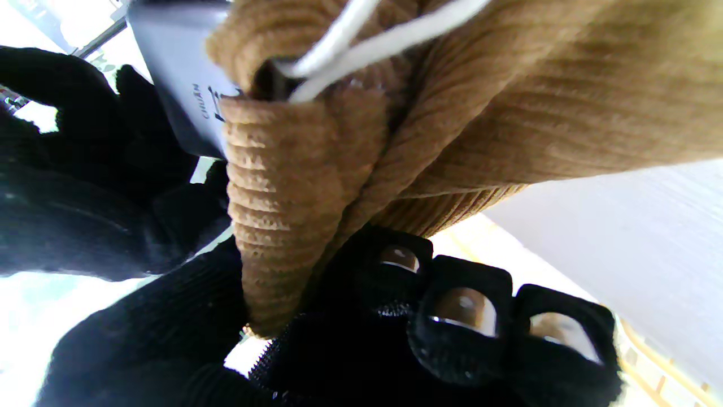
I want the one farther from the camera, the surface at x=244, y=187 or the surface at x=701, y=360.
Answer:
The surface at x=701, y=360.
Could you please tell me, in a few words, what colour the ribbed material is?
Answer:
Tan or light brown
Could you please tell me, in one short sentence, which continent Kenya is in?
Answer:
Kenya is in Africa.
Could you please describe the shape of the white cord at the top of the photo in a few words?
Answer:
Long and thin
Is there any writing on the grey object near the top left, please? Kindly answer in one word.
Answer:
Yes
